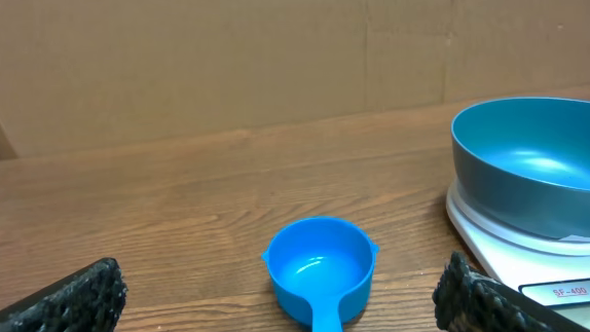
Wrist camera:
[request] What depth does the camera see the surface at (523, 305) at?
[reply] 6.9 centimetres.
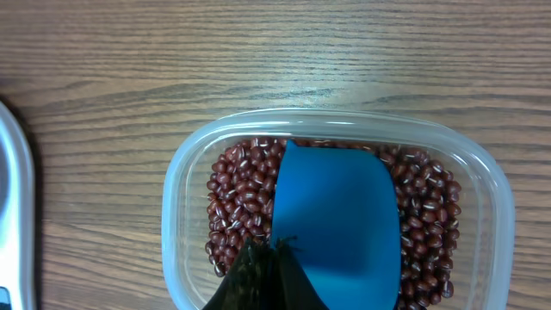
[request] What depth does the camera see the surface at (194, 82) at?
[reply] 20.7 centimetres.
